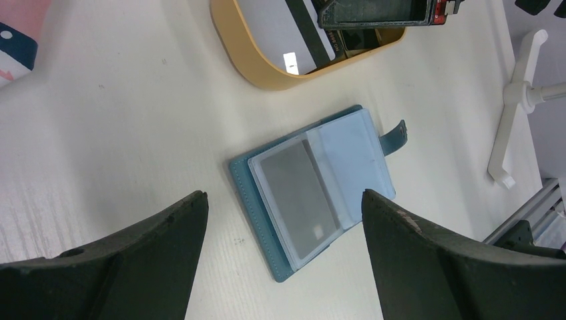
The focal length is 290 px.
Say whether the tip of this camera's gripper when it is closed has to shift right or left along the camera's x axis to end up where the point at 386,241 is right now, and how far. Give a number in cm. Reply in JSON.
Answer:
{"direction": "right", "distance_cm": 4.0}

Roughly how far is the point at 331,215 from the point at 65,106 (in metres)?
0.204

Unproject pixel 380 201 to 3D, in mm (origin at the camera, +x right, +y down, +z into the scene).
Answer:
(39, 17, 122)

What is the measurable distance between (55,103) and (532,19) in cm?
76.2

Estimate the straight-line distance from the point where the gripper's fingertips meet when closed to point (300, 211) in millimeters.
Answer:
87

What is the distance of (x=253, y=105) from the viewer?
0.231 metres

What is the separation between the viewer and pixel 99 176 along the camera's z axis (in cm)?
17.2

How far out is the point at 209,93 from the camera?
21.3cm

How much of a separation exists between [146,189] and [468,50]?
19.13 inches

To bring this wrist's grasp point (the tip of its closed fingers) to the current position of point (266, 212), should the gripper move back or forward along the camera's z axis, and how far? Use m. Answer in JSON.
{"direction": "forward", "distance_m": 0.069}

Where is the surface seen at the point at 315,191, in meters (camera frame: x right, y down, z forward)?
(0.023, 0.025, 0.243)

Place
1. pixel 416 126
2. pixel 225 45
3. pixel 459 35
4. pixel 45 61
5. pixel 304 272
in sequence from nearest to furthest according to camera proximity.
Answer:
pixel 45 61 < pixel 225 45 < pixel 304 272 < pixel 416 126 < pixel 459 35

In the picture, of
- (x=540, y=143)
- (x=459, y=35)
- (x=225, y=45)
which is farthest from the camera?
(x=540, y=143)

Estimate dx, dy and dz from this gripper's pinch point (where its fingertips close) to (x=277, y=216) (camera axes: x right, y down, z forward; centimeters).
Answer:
(-0.5, 2.3, 7.0)

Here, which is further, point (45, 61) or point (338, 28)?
point (338, 28)

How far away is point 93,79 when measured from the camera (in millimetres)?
175

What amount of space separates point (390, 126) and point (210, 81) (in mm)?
203

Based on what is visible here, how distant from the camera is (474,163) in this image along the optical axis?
41.5 centimetres

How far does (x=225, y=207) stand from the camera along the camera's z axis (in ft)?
0.693

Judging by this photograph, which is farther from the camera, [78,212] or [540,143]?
[540,143]

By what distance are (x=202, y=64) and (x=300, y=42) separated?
8.0 centimetres

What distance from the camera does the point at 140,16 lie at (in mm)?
192

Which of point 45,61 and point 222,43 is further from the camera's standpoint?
point 222,43

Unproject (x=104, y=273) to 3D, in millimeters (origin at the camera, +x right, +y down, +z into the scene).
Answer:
(-41, 25, 64)

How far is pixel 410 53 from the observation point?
13.99 inches

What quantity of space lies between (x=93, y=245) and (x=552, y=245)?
0.735 meters

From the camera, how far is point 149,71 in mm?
192
